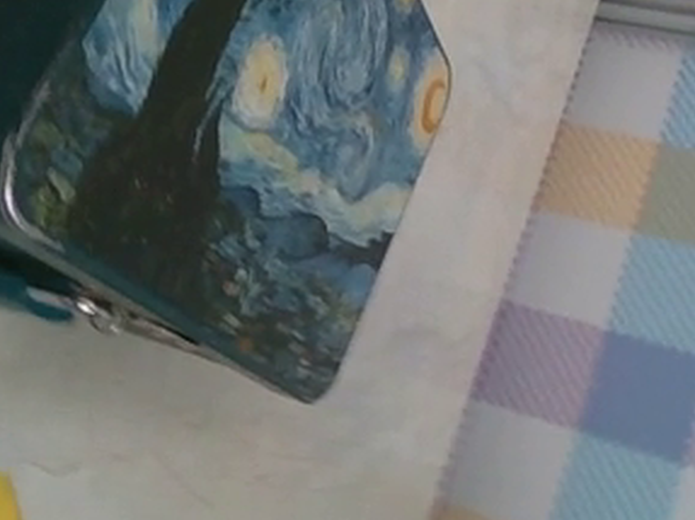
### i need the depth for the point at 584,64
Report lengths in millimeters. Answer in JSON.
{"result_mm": 874}

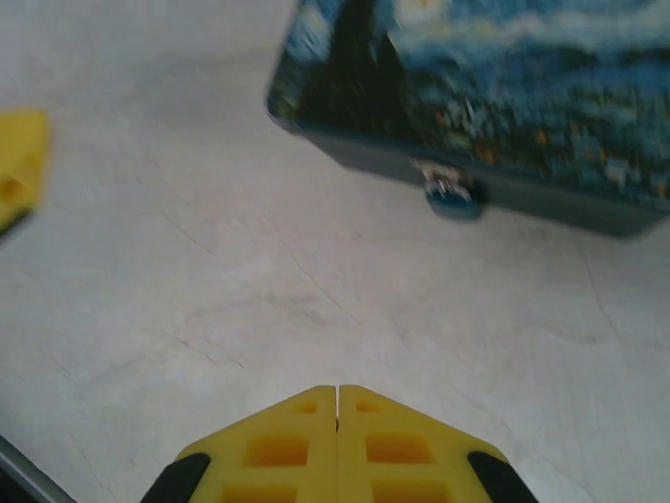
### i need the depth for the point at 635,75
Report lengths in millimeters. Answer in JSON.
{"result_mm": 129}

